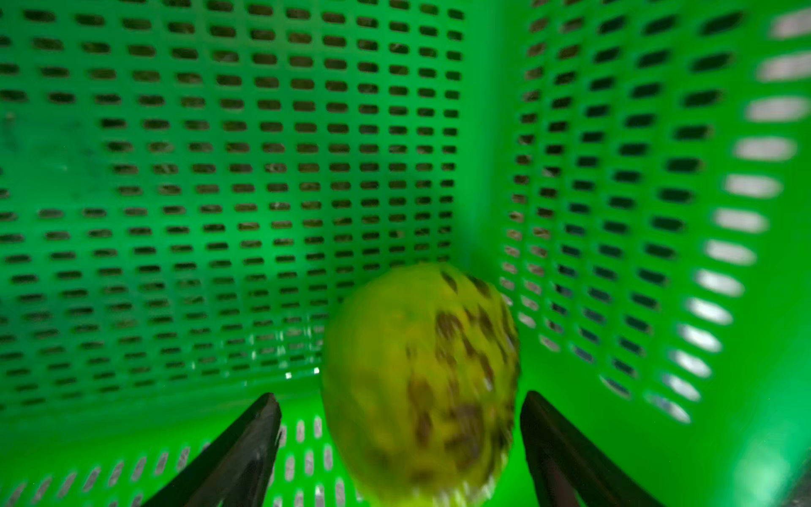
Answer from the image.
[request] After flipping this image so left swaps with right, is the green basket near x=246, y=152 on the left or right?
[reply] right
[request] To spot the green basket near x=246, y=152 near the beginning of an edge-to-edge sweep of the photo, should the sweep begin at the left or right edge?
[reply] left
